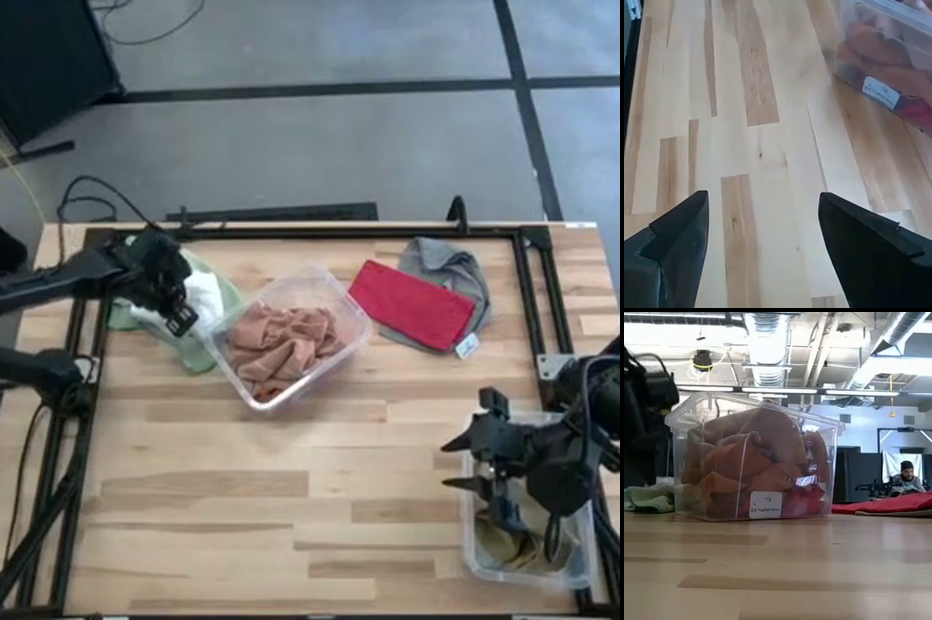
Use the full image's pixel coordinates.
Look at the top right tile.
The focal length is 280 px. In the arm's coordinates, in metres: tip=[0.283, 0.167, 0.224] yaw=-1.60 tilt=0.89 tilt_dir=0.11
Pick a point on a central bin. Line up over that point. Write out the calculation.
Central bin: pixel (924, 78)
Going straight down, the gripper lands at: (783, 275)
Error right in the picture ≈ 0.173 m
Error up in the picture ≈ 0.191 m
Picture right, in the arm's axes = (cos(yaw), sin(yaw)) = (cos(-1.60), sin(-1.60)) = (-0.029, -1.000)
Picture up, in the arm's axes = (-sin(yaw), cos(yaw)) = (1.000, -0.029)
Move = error right × picture right + error up × picture up = 0.173 × (-0.029, -1.000) + 0.191 × (1.000, -0.029) = (0.186, -0.179) m
Target = tip + move = (0.283, 0.167) + (0.186, -0.179) = (0.469, -0.012) m
Length of the move = √(0.186² + (-0.179)²) = 0.258 m
Already lined up (within 0.02 m)? 0.258 ≥ 0.02, so no
